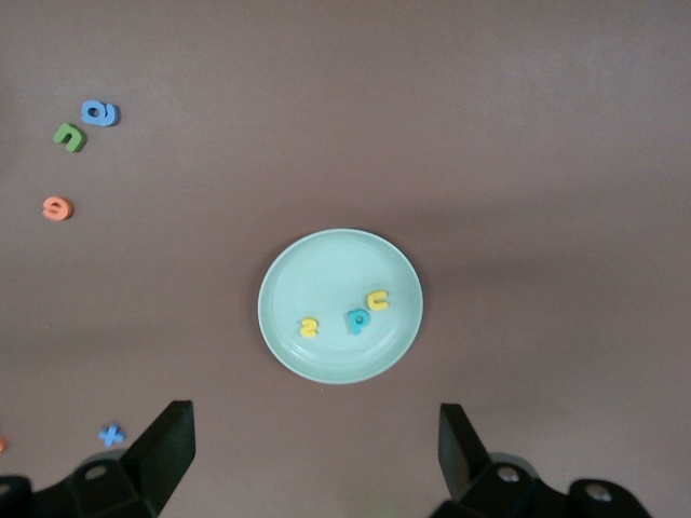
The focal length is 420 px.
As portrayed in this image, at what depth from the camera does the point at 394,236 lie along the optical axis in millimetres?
510

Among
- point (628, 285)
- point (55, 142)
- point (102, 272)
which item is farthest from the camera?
point (628, 285)

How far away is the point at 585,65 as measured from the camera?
18.81 inches

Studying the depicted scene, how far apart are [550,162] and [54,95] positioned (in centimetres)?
56.0

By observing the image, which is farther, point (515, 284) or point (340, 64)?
point (515, 284)

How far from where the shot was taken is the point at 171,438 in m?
0.129

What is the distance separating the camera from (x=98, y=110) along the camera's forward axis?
0.437 m

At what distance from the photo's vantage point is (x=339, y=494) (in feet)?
1.994

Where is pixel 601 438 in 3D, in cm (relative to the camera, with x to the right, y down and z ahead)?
(38.5, 27.0, 62.7)

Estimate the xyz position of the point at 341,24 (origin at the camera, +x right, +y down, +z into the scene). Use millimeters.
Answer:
(-7, -252, 442)

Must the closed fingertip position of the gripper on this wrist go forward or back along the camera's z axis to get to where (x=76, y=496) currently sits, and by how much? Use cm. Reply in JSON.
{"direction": "back", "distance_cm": 6.7}

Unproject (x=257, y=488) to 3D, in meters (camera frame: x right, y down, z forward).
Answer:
(-0.129, 0.325, 0.591)

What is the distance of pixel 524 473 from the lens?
0.339ft

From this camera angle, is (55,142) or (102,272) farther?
(102,272)

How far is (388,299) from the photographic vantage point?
20.70 inches

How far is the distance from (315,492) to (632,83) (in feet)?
2.219

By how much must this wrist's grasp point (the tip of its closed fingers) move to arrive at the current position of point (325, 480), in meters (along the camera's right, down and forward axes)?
(-0.022, 0.257, 0.434)

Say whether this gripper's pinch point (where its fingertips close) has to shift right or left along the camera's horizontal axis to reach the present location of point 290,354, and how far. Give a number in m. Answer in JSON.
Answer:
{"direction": "left", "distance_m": 0.061}

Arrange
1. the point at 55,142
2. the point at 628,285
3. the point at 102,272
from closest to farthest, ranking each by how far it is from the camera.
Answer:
the point at 55,142 → the point at 102,272 → the point at 628,285

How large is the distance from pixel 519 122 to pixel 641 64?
0.514 ft

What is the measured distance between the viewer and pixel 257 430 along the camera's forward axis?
1.854 feet

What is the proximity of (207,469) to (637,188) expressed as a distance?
681 millimetres

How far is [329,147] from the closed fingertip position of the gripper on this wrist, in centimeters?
36.4

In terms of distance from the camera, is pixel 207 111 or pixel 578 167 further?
pixel 578 167

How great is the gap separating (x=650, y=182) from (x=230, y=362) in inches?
22.86

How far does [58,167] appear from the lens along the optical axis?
45.3 cm

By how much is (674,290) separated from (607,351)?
12.1 centimetres
